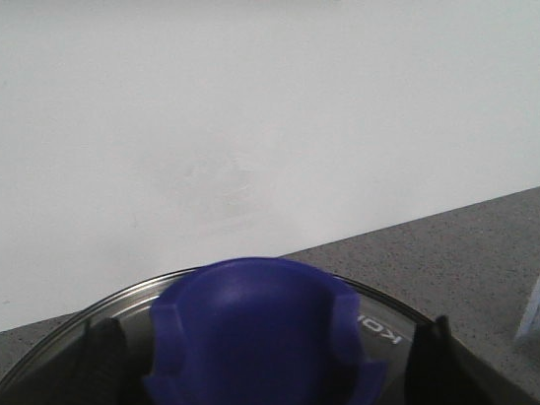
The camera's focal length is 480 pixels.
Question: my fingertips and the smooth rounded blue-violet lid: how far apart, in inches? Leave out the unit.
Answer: 0.4

